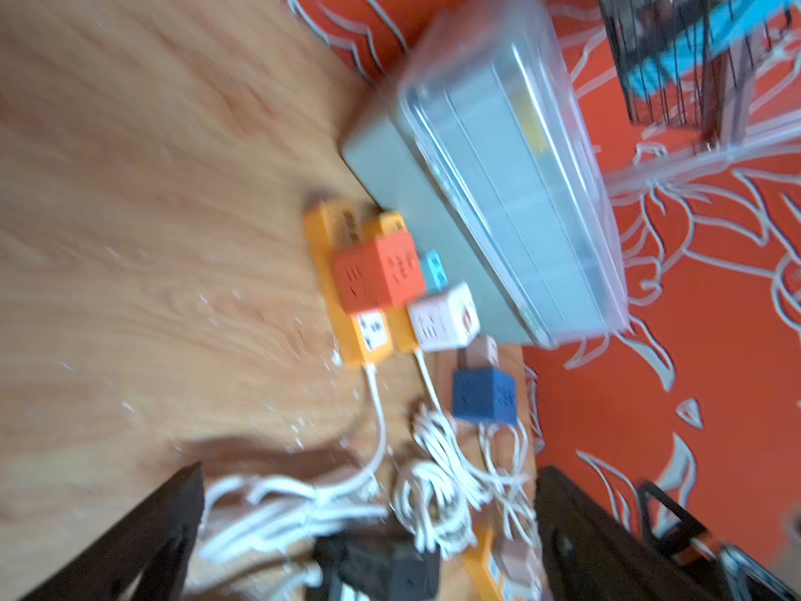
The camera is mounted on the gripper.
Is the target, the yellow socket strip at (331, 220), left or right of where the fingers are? left
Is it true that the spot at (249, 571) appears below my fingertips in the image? yes
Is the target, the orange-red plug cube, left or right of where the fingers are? right
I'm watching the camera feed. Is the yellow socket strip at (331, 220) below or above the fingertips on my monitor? above
